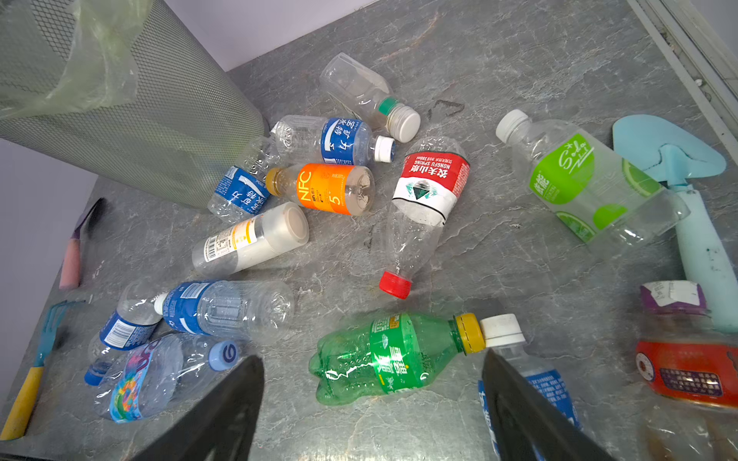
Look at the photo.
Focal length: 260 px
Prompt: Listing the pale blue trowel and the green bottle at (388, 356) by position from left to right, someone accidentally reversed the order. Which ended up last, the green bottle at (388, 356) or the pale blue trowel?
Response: the green bottle

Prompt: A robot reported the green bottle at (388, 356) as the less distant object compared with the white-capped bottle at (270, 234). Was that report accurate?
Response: yes

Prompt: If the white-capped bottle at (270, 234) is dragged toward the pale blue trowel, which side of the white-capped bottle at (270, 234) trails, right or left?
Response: left

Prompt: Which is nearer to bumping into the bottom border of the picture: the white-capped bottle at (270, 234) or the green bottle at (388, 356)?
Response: the green bottle

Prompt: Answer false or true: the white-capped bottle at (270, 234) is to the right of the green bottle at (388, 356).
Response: false

